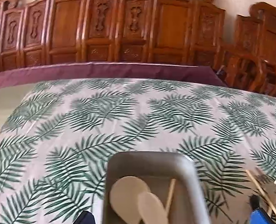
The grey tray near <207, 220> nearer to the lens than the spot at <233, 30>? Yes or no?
yes
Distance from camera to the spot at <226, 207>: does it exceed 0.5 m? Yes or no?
no
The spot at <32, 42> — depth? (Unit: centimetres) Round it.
The spot at <32, 42> sits about 118 cm away.
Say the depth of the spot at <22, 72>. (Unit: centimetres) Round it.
Its depth is about 111 cm.
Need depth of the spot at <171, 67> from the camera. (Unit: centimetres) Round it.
Its depth is about 117 cm.
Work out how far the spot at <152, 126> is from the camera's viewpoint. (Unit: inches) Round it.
The camera is 17 in from the spot at <152, 126>.
